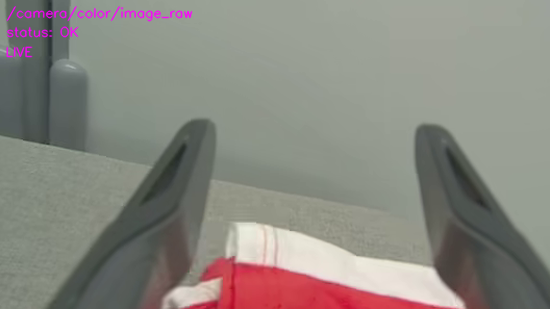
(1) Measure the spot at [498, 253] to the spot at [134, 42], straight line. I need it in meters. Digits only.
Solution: 0.529
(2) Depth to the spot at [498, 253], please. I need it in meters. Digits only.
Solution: 0.074
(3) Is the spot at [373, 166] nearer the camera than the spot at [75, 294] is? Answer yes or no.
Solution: no
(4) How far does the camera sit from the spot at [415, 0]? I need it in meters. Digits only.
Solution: 0.493
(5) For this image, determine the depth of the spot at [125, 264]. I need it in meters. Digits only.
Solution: 0.076
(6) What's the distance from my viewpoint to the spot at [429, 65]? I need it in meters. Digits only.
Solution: 0.543
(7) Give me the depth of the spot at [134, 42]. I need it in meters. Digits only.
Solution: 0.551
